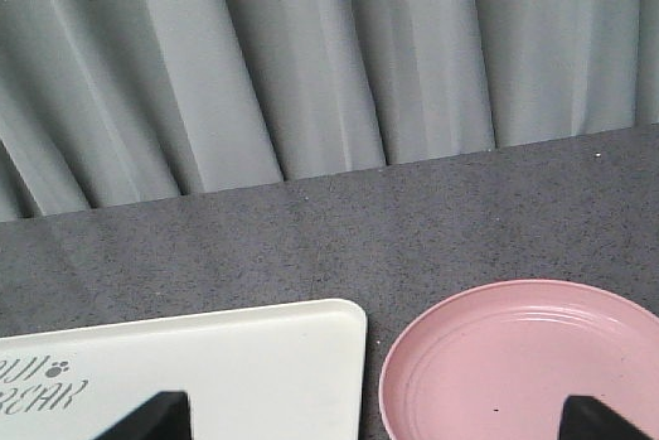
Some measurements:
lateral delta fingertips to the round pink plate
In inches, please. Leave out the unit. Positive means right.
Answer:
+3.0
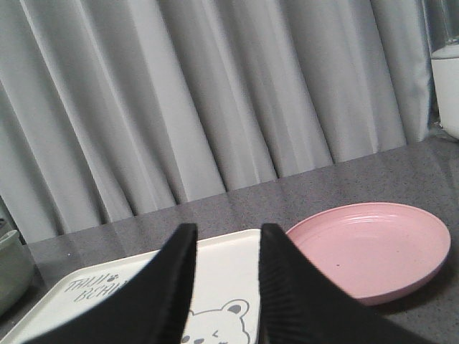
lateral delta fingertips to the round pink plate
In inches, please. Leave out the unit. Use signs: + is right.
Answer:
+7.2
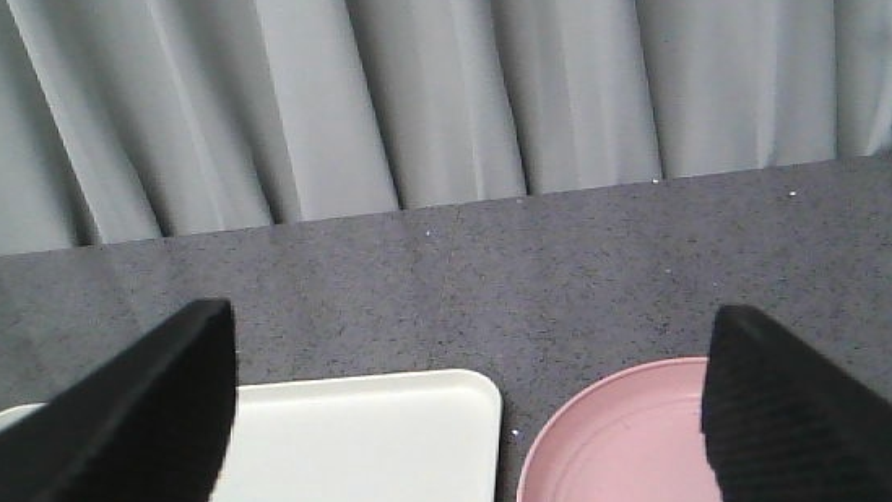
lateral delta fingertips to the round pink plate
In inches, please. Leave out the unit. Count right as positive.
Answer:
+3.1
